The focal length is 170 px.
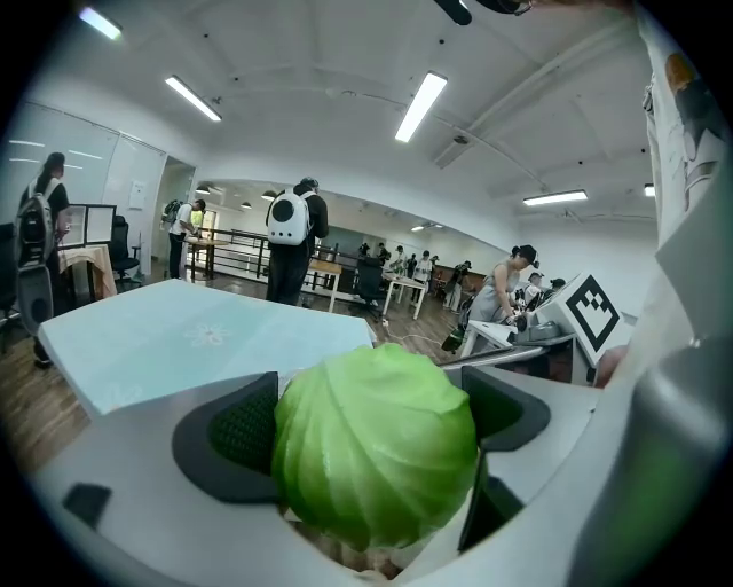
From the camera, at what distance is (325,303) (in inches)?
124.95

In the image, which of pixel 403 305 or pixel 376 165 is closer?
pixel 376 165

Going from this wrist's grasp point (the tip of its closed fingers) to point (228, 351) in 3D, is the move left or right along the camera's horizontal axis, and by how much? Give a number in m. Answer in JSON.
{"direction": "left", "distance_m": 0.414}

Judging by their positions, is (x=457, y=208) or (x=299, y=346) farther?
(x=457, y=208)

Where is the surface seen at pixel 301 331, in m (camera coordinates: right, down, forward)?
(-0.259, 0.159, 0.639)

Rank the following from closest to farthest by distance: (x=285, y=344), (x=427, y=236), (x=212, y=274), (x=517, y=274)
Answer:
(x=285, y=344)
(x=517, y=274)
(x=212, y=274)
(x=427, y=236)

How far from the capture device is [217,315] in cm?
54.7

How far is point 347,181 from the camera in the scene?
10.145 ft

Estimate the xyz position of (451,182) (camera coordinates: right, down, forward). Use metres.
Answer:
(1.921, -2.495, 3.368)

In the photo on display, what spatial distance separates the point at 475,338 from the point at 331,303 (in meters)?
2.021

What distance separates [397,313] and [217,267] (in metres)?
4.269

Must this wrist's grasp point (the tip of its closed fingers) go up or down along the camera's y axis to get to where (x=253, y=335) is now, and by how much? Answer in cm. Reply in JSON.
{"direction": "down", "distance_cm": 9.9}

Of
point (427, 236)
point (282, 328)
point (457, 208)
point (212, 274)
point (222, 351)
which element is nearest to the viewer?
point (222, 351)

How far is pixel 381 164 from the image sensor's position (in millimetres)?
3075

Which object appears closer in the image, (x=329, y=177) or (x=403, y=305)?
(x=329, y=177)

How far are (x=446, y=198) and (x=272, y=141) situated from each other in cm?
393.9

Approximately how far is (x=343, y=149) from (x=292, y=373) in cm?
393.3

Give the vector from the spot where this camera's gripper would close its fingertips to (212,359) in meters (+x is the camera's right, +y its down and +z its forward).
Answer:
(-0.427, 0.130, 0.244)

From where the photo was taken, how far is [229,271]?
3.290m

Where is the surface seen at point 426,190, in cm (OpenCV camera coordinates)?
(127.4, -219.4, 336.0)

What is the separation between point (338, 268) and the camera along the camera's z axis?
2.806 m

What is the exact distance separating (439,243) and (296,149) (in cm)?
489.8

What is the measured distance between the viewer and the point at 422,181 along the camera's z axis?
3288 mm

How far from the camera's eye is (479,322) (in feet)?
4.691

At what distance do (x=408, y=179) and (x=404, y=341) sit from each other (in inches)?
126.59

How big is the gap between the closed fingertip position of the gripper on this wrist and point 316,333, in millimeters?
601

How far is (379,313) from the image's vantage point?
338.4 cm
